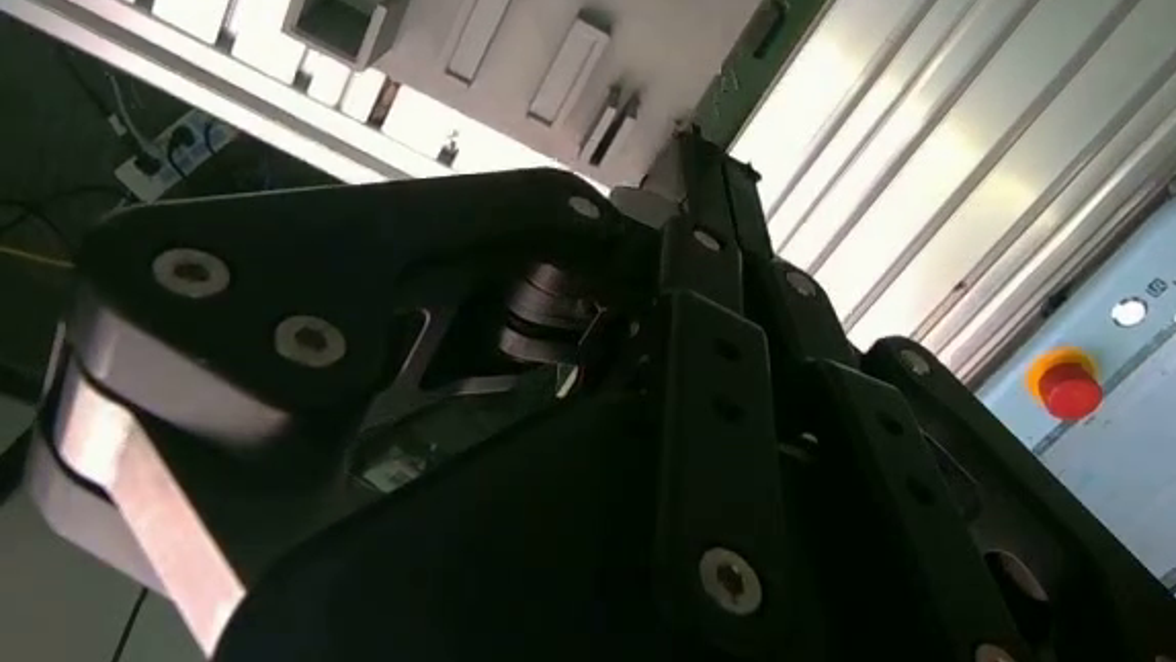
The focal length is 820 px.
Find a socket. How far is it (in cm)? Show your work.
Pixel: (156, 183)
Edges: (159, 133), (191, 173)
Span in the image = sqrt((191 - 159)^2 + (173 - 133)^2) = 51 px
Physical span: about 7.8 cm
Depth = focal length * physical span / span in the image = 820 * 7.8 / 51 = 125.4 cm
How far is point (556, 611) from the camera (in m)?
0.064
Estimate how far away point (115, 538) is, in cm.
8.0
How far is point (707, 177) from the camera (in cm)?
15.5
